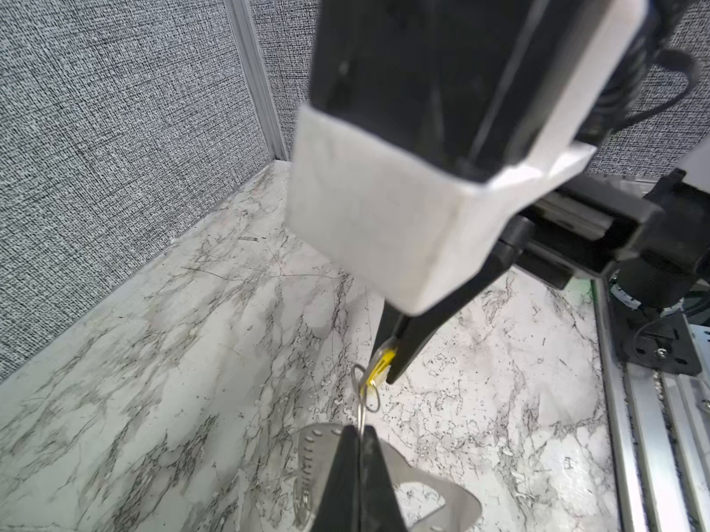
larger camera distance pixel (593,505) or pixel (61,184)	Pixel (61,184)
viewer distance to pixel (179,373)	0.38 meters
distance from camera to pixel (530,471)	0.27 meters
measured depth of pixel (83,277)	0.50 meters
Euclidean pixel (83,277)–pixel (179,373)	0.28 meters
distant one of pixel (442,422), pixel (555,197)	Pixel (442,422)
